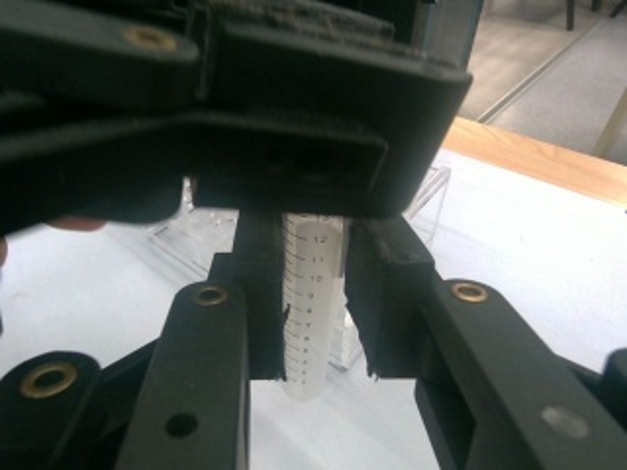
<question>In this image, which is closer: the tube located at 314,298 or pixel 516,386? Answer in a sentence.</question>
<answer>Pixel 516,386 is nearer the lens.</answer>
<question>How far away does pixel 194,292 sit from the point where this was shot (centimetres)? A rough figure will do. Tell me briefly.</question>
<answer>Maybe 8 centimetres.</answer>
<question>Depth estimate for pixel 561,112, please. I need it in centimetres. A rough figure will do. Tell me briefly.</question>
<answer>Looks like 194 centimetres.</answer>
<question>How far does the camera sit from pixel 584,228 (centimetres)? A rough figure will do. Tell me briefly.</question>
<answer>28 centimetres or so.</answer>
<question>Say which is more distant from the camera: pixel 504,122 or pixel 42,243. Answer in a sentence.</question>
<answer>It would be pixel 504,122.</answer>
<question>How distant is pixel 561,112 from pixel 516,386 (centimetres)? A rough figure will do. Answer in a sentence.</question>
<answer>It's about 222 centimetres.</answer>
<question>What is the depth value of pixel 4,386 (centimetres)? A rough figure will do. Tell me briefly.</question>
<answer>About 6 centimetres from the camera.</answer>
